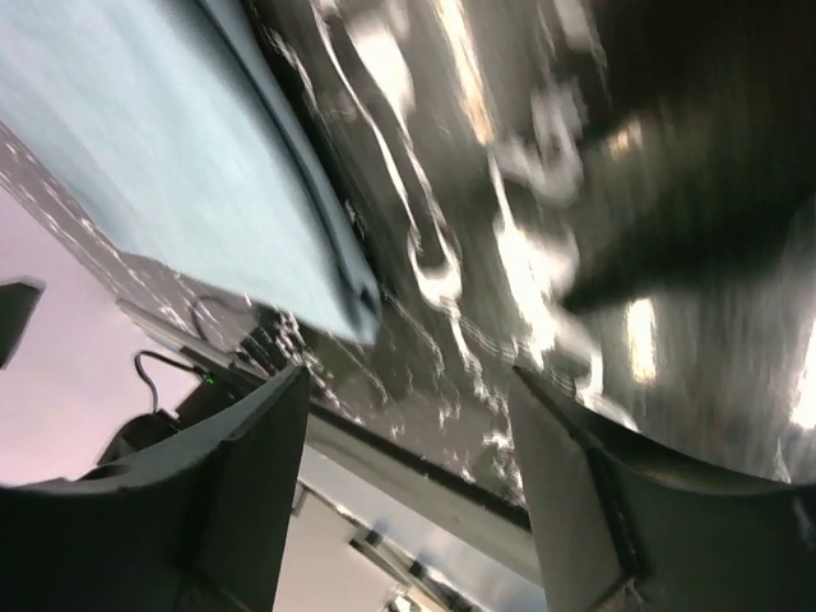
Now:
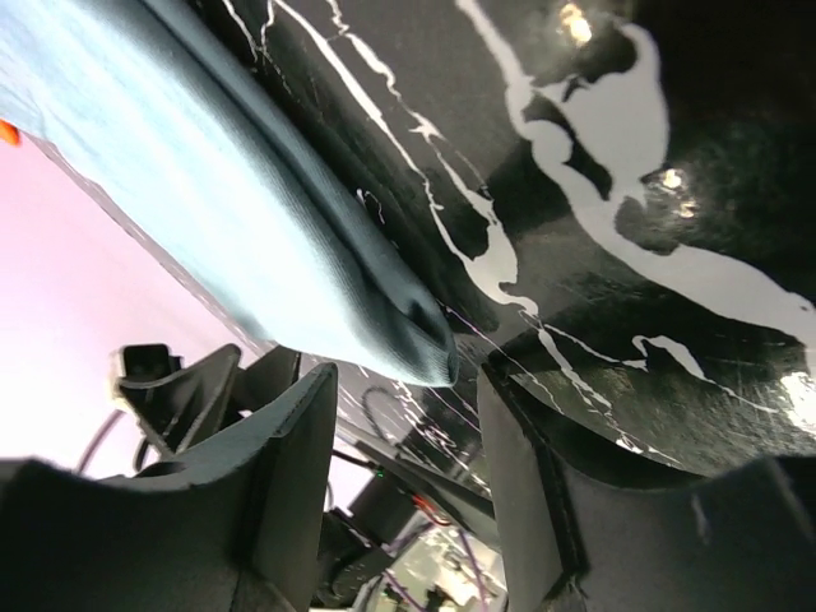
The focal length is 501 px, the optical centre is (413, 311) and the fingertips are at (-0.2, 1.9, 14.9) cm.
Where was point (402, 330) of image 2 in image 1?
[354, 306]
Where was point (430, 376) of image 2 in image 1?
[363, 337]
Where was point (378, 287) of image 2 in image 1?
[345, 276]
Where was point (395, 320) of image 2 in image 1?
[351, 299]
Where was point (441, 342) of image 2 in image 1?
[375, 314]
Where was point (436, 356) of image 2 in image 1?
[371, 324]
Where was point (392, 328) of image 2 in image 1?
[348, 304]
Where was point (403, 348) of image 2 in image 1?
[347, 316]
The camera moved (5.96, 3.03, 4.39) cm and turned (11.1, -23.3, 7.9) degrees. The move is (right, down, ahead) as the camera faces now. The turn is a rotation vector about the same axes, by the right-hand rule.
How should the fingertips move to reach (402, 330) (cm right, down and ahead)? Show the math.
In image 1: (354, 306)
Lens distortion: small
Without the rotation = (354, 306) rotated by (-11.1, 23.3, -7.9) degrees = (570, 401)
Disparity in x = 570 - 402 = 168 px
Pixels from centre = 570 - 413 = 157 px
Depth = (focal length · move right - pixels from centre · move ahead) / disparity = (501 · 5.96 - 157 · 4.39) / 168 = (2985.96 - 689.23) / 168 = 2296.73 / 168 = 13.7 cm
Right of the camera = (x - centre x) · depth / focal length = (402 - 413) · 13.7 / 501 = -0.3 cm
Down from the camera = (y - centre y) · depth / focal length = (330 - 311) · 13.7 / 501 = 0.5 cm
Offset = (right, down, depth) - fingertips = (-0.3, 0.5, 13.7) - (-0.2, 1.9, 14.9) = (-0.1, -1.4, -1.2) cm
Between the fingers? no
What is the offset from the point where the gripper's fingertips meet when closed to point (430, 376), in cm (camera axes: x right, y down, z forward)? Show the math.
In image 1: (363, 337)
Lens distortion: small
Without the rotation = (363, 337) rotated by (-11.1, 23.3, -7.9) degrees = (585, 434)
Disparity in x = 585 - 430 = 155 px
Pixels from centre = 585 - 413 = 172 px
Depth = (focal length · move right - pixels from centre · move ahead) / disparity = (501 · 5.96 - 172 · 4.39) / 155 = (2985.96 - 755.08) / 155 = 2230.88 / 155 = 14.4 cm
Right of the camera = (x - centre x) · depth / focal length = (430 - 413) · 14.4 / 501 = 0.5 cm
Down from the camera = (y - centre y) · depth / focal length = (376 - 311) · 14.4 / 501 = 1.9 cm
Offset = (right, down, depth) - fingertips = (0.5, 1.9, 14.4) - (-0.2, 1.9, 14.9) = (0.7, 0.0, -0.5) cm
Between the fingers? yes
